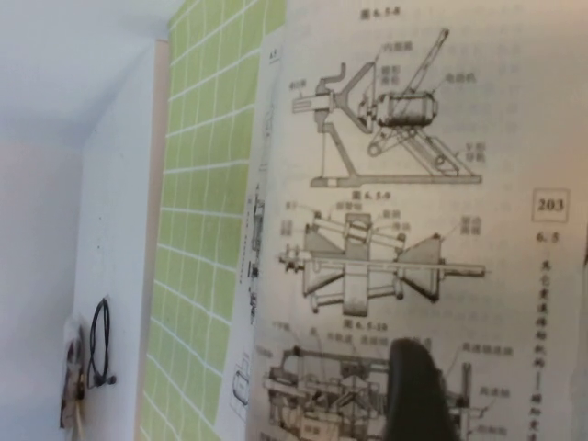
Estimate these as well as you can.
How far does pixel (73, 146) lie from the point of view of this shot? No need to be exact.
117 cm
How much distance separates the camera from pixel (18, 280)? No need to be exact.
111 cm
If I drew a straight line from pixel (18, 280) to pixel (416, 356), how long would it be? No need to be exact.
115 cm
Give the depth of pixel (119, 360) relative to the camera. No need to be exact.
73 cm
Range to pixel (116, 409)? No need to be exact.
73 cm
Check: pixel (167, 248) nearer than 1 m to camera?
Yes
